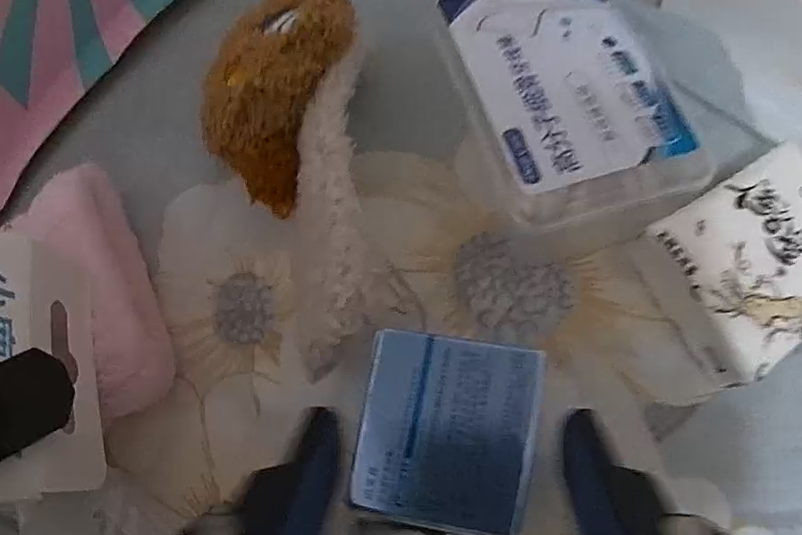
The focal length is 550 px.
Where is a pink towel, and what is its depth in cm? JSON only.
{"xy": [76, 213], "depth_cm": 12.4}
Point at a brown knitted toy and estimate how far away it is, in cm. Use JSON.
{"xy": [265, 76], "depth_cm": 11.7}
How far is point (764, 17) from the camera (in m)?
0.132
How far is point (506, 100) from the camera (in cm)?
12.1
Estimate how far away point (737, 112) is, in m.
0.144
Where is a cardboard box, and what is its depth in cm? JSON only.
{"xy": [6, 293], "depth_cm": 9.2}
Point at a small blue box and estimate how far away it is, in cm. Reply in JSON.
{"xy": [453, 411], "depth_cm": 9.5}
